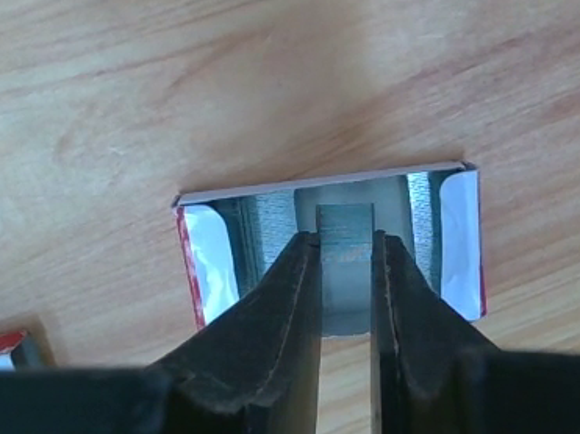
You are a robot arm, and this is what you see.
- What's the distance from my viewpoint to the surface at (488, 225)?
- Roughly 16.2 centimeters from the viewpoint.
- What's the distance from my viewpoint to the surface at (482, 211)?
- Roughly 16.1 centimeters from the viewpoint.
- What's the distance from my viewpoint to the surface at (408, 331)?
- Roughly 9.0 centimeters from the viewpoint.
